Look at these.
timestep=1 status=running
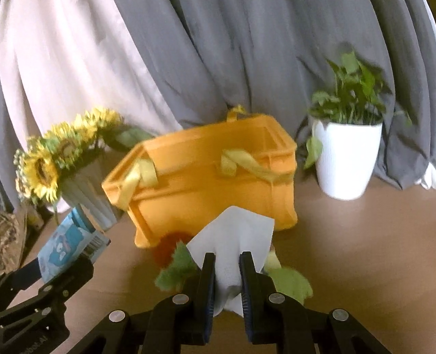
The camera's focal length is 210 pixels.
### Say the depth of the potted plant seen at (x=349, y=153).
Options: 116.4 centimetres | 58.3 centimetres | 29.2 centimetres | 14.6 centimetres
29.2 centimetres

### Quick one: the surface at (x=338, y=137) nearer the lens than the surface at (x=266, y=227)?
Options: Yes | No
No

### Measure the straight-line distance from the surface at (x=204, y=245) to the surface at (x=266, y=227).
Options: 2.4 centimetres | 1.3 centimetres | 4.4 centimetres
4.4 centimetres

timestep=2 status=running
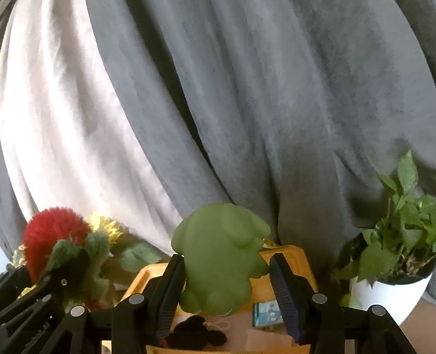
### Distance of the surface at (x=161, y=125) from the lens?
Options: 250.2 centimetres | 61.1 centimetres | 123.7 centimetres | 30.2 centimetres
30.2 centimetres

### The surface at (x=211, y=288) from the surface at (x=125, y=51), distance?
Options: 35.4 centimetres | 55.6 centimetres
35.4 centimetres

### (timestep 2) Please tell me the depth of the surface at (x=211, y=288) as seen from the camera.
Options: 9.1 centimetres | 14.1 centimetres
9.1 centimetres

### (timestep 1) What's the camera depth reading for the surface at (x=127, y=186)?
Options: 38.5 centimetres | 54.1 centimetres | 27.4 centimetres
27.4 centimetres

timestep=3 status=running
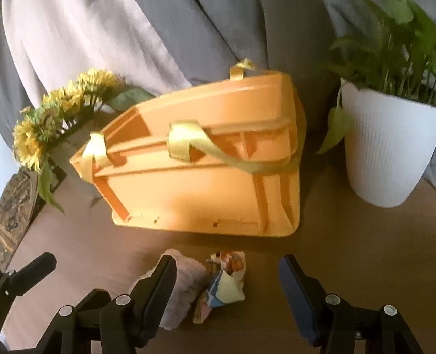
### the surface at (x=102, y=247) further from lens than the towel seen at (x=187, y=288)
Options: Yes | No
Yes

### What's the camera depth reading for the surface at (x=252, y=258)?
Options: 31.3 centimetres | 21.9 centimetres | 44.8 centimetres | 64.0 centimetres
21.9 centimetres

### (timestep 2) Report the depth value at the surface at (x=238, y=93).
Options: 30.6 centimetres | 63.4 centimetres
30.6 centimetres

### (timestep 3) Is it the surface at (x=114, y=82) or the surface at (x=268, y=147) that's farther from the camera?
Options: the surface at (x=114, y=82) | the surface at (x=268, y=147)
the surface at (x=114, y=82)

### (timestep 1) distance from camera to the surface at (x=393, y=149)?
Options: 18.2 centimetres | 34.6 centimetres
34.6 centimetres

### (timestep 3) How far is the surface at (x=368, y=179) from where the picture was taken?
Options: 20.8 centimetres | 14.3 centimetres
20.8 centimetres

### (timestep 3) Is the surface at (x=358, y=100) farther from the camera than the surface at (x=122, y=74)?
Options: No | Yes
No

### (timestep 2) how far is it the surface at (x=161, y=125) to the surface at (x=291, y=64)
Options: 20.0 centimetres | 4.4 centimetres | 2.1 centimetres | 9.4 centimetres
20.0 centimetres

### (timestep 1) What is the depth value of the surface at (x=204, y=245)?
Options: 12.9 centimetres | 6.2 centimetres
12.9 centimetres

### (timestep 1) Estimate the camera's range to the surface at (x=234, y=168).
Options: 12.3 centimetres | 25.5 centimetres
25.5 centimetres

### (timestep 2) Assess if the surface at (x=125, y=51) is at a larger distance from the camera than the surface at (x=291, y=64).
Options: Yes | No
Yes

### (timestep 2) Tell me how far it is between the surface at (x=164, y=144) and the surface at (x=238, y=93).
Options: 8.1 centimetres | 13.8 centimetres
13.8 centimetres

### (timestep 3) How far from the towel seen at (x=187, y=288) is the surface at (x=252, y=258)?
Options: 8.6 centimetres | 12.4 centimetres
8.6 centimetres

